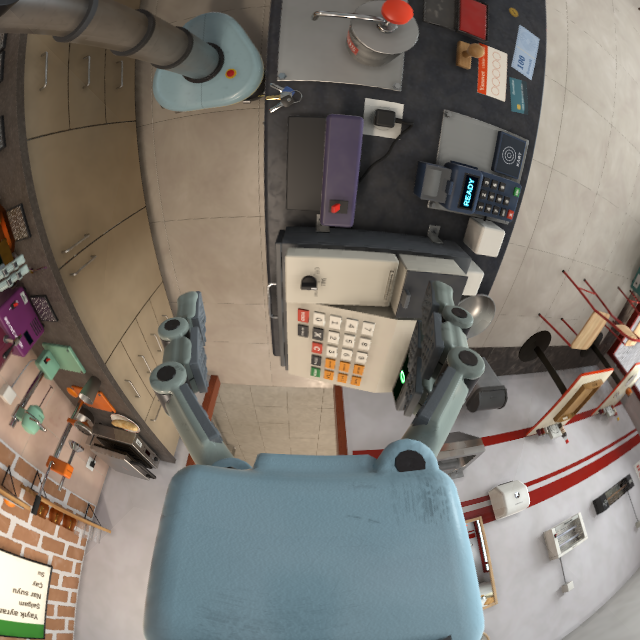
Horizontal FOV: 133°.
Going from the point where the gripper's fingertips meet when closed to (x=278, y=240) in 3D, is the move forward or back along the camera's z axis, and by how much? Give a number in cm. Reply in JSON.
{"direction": "forward", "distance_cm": 37.5}

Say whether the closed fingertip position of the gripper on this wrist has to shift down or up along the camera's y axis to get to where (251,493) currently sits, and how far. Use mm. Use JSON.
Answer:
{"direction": "down", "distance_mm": 40}

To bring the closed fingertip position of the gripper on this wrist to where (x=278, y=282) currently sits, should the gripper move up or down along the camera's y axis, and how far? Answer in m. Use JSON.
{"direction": "up", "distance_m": 0.072}

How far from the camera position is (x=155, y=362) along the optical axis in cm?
148.8

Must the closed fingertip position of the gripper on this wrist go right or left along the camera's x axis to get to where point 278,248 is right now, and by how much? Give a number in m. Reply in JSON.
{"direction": "left", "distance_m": 0.076}

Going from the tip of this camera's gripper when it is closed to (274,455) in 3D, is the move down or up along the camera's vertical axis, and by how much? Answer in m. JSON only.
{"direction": "down", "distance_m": 0.038}

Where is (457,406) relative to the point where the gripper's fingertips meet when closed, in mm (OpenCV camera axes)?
(47, 33, -69)

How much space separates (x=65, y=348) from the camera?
0.841 m

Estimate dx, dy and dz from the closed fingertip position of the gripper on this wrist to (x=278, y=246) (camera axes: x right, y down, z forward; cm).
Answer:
(-7.6, -13.6, 37.0)

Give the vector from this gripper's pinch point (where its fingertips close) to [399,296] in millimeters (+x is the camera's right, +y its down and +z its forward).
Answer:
(154, -38, 358)

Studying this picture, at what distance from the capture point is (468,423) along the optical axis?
1978 mm

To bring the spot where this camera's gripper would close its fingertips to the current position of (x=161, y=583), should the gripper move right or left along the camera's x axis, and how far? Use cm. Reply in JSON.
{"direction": "left", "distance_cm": 2.4}

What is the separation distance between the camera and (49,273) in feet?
2.083

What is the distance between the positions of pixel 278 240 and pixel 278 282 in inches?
3.55

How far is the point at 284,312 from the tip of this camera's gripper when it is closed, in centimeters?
46.4

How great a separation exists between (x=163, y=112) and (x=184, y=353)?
1.619 meters

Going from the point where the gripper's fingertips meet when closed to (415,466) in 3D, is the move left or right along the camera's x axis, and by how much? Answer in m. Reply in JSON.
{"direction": "right", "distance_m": 0.026}

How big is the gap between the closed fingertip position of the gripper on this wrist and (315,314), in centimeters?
41.5

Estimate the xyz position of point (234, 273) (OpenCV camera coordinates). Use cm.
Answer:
(-53.2, -29.0, 164.6)

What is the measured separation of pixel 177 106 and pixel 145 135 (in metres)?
0.435
